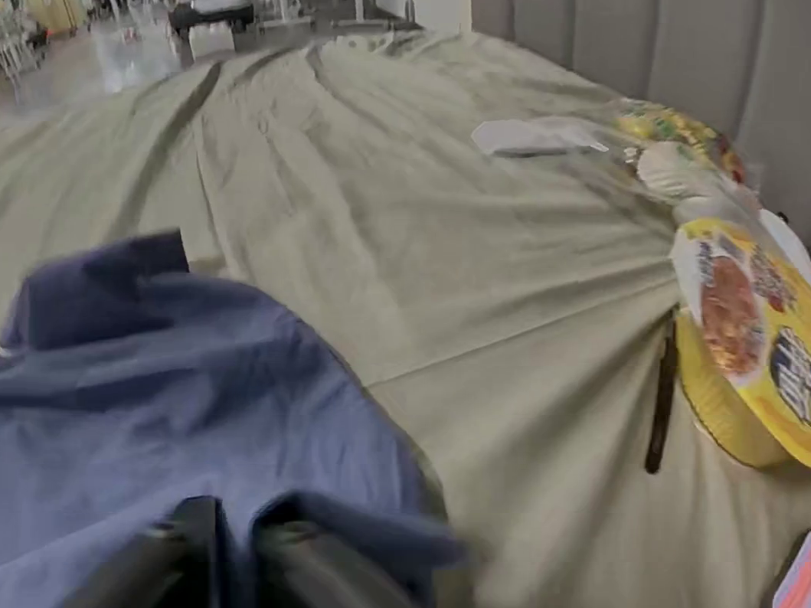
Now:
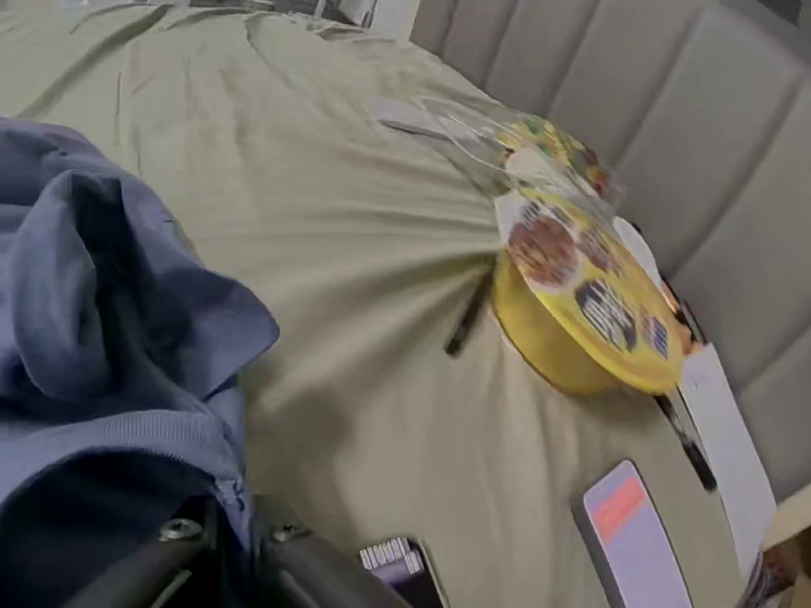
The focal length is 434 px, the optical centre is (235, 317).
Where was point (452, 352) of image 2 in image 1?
[653, 468]
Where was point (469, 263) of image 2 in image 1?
[650, 332]
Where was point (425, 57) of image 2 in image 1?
[499, 45]
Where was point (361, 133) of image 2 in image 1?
[486, 176]
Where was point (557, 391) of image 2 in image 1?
[747, 469]
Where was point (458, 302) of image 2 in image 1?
[649, 393]
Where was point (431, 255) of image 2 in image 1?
[611, 337]
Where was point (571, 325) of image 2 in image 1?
[769, 416]
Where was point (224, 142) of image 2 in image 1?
[345, 235]
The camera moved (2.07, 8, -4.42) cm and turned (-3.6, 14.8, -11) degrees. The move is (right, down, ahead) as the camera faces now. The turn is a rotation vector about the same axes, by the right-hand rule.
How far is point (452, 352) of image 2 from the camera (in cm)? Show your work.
Same point in image 1: (653, 468)
Lens distortion: too large to triangulate
Estimated depth ≈ 24.4 cm
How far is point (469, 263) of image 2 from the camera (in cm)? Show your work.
Same point in image 1: (650, 332)
Lens distortion: too large to triangulate
Estimated depth ≈ 29.6 cm
